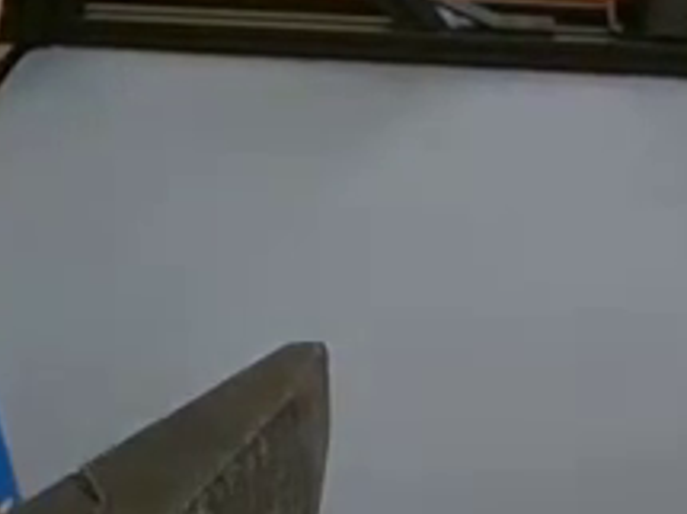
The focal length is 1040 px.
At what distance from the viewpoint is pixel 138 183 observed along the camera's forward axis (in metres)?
0.508

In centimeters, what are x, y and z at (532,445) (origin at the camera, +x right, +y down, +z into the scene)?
(6.7, 6.5, 35.8)

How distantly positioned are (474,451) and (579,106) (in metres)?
0.263

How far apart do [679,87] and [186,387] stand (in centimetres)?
33.7

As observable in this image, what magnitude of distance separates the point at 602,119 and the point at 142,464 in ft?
1.623

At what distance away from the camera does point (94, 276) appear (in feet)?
1.480

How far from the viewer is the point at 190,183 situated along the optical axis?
0.506 meters

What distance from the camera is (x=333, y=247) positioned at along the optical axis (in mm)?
460

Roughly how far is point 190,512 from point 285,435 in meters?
0.020

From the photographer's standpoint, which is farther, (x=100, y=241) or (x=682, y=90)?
(x=682, y=90)

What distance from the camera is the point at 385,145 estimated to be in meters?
0.527

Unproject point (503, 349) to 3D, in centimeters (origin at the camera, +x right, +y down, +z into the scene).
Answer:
(6.3, 3.6, 39.9)

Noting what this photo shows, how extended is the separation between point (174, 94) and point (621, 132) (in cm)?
24.2

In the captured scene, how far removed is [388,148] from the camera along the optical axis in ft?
1.720

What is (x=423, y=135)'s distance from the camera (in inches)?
21.08

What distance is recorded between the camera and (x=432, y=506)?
339mm

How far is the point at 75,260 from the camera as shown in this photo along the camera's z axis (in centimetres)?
46.0

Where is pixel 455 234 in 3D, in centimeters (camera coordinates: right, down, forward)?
(5.2, -1.0, 46.3)

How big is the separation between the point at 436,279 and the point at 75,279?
5.83 inches
